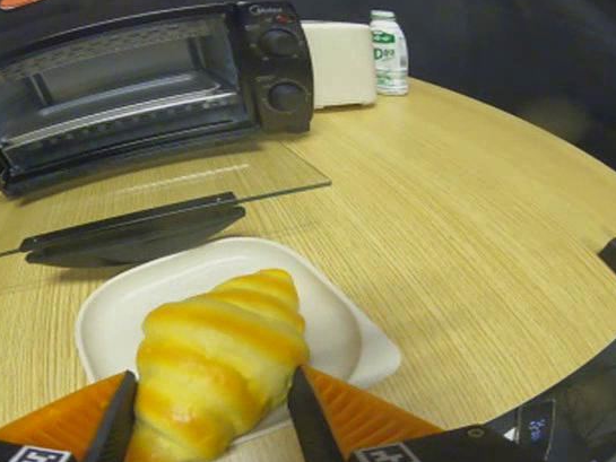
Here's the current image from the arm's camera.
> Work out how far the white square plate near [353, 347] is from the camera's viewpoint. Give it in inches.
7.0 in
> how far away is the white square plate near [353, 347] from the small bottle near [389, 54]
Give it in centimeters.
48.2 cm
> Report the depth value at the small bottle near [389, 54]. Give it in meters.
0.480 m
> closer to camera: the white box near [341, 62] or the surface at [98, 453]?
the surface at [98, 453]
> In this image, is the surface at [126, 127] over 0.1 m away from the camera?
yes
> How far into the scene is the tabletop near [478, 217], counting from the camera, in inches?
10.7 in
